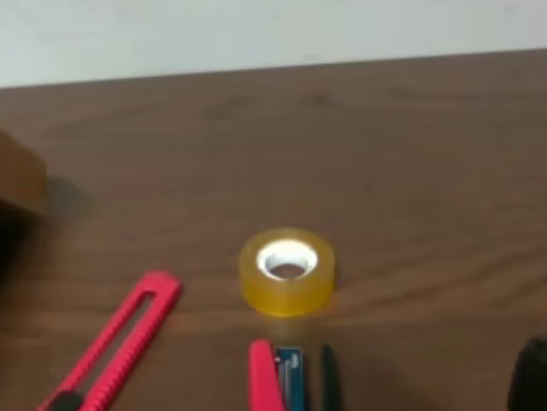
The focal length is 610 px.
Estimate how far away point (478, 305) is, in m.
0.327
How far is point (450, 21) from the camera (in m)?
0.595
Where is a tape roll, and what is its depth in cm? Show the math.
Position in the image: (286, 258)
Endpoints: (239, 272), (333, 272)
Apparent size = 333 - 239 = 94 px
True size ≈ 5.1 cm
Distance = focal length × true size / apparent size = 610 × 5.1 / 94 = 33.1 cm
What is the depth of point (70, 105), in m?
0.574
